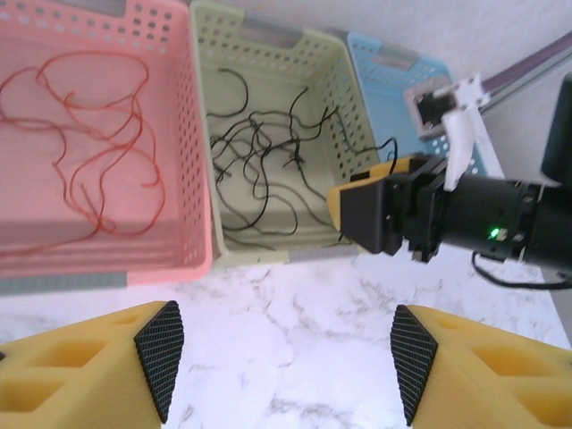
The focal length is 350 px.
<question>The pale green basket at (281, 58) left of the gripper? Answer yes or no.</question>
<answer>yes</answer>
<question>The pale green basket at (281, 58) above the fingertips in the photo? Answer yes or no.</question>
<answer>yes</answer>
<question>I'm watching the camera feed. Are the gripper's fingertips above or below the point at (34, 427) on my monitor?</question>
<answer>above</answer>
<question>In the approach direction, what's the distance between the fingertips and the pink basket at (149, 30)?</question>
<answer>approximately 35.9 centimeters</answer>
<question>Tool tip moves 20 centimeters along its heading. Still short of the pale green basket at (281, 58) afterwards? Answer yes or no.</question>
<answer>yes</answer>
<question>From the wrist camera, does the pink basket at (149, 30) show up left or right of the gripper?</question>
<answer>left</answer>
